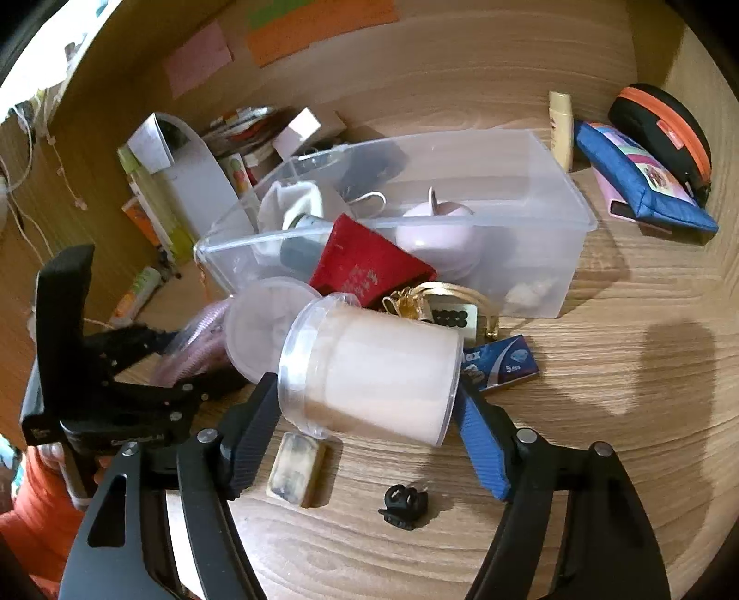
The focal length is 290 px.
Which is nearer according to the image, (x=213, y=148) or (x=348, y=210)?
(x=348, y=210)

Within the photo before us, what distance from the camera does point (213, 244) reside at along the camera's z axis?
0.182 meters

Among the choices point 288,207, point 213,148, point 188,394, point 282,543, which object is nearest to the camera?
point 282,543

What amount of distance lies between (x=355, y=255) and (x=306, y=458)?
0.351 ft

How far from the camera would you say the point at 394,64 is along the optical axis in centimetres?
25.7

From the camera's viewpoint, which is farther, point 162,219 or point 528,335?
point 162,219

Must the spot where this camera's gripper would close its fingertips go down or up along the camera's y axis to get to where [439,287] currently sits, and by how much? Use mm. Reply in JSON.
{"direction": "up", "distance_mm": 46}

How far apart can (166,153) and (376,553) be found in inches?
15.01

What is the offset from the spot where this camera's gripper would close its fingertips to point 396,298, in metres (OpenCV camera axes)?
(0.015, -0.041, 0.015)

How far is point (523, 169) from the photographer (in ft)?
0.709

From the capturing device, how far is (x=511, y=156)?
0.691 ft

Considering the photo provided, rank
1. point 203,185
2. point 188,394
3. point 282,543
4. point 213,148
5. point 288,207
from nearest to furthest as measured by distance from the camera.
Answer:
point 282,543, point 188,394, point 288,207, point 213,148, point 203,185

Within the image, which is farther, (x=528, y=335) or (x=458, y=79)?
(x=458, y=79)

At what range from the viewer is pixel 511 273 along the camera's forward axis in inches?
5.36

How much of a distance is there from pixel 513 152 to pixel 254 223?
9.63 inches

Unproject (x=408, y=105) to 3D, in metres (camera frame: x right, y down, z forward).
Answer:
(0.055, -0.259, 0.297)

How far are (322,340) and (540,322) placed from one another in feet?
0.436

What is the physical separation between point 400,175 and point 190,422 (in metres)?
0.275

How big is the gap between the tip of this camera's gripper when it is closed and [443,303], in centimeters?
7.0

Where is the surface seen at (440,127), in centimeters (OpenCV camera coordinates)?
(9.8, -23.4, 30.9)

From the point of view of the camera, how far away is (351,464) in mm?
133

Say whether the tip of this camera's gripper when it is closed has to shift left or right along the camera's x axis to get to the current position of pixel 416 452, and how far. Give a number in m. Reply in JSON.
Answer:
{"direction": "right", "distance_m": 0.024}

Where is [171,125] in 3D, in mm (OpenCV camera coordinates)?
(-224, -210, 221)

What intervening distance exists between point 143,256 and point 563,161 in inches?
25.41

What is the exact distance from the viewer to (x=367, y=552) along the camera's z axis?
0.321ft

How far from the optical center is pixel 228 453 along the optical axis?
6.5cm

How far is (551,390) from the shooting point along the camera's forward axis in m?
0.125
